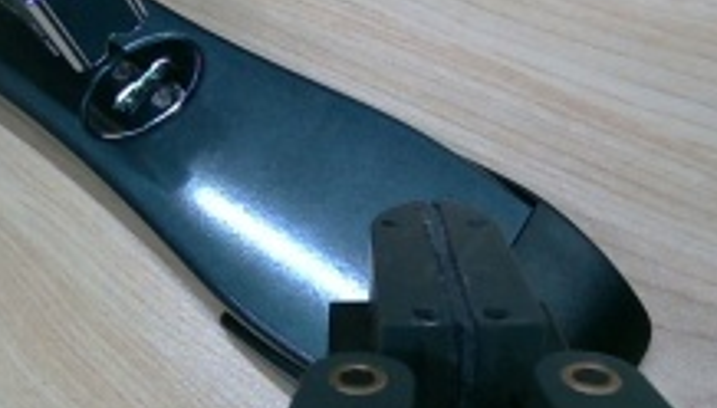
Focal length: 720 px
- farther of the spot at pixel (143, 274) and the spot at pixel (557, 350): spot at pixel (143, 274)
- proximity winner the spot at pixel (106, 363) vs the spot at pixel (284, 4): spot at pixel (106, 363)
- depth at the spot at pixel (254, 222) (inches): 5.1
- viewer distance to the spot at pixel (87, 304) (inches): 5.7
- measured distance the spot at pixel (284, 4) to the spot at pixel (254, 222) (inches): 2.8
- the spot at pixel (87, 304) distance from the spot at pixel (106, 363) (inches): 0.6
